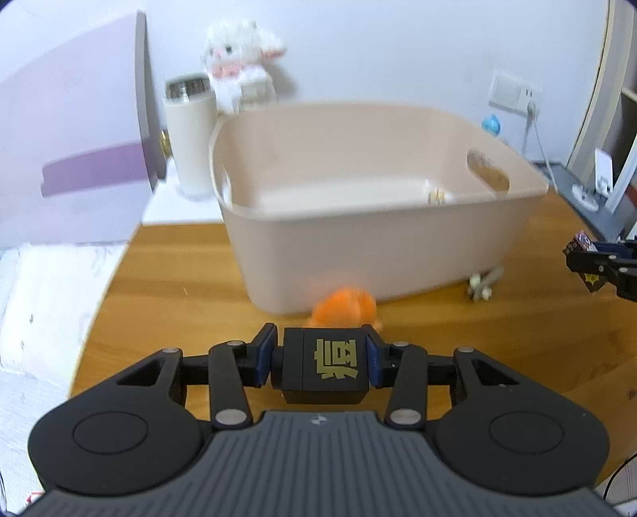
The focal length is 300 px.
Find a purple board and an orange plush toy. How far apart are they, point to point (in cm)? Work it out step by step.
Purple board: pixel (80, 158), depth ≈ 49.4 cm
Orange plush toy: pixel (344, 308), depth ≈ 20.9 cm
Difference in the image plane ≈ 63.4 cm
Depth difference = 49.4 − 20.9 = 28.5 cm
Total distance = √(difference in the image plane² + depth difference²) = √(63.4² + 28.5²) = 69.5 cm
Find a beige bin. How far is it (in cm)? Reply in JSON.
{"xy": [358, 254], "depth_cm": 18.9}
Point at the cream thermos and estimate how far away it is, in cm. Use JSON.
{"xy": [190, 135], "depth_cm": 30.0}
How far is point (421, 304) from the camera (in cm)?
26.3
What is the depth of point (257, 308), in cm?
23.6
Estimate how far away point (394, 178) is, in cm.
39.0
